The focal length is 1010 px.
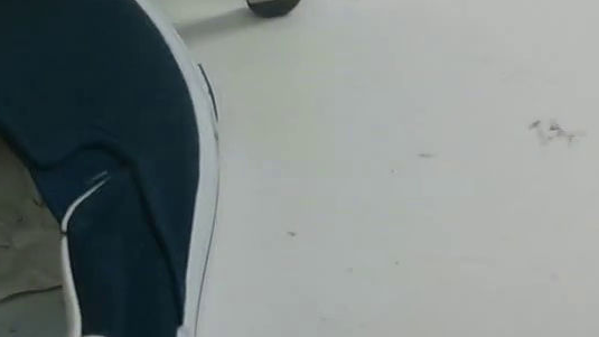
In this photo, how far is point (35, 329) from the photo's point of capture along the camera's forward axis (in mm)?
252

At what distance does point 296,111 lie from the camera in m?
0.344

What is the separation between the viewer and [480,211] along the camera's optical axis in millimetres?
302

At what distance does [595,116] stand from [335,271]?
0.101 m

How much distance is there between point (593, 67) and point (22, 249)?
196 mm

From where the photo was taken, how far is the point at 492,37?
364 millimetres

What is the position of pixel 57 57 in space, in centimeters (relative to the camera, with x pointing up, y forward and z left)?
(3.0, 27.0, 6.5)

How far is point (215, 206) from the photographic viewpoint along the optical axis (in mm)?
312

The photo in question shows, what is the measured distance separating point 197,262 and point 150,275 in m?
0.058

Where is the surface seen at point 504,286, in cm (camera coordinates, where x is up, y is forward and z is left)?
(-3.2, 28.0, -5.5)

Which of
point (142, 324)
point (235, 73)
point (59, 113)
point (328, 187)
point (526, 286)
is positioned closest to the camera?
point (142, 324)

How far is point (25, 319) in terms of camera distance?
0.839 feet

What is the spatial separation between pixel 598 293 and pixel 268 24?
6.54 inches

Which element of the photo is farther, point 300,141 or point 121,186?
point 300,141

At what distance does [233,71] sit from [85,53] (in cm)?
9.1

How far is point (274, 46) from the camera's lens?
0.373 meters

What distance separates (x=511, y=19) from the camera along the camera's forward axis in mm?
371

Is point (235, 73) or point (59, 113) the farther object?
point (235, 73)

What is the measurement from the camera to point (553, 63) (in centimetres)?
35.1

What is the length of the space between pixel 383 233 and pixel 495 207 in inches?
1.33

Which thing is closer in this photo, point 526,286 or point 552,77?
point 526,286

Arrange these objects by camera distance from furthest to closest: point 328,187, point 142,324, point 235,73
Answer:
point 235,73 → point 328,187 → point 142,324

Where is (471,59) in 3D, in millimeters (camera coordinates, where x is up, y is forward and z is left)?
(37, 356, -59)
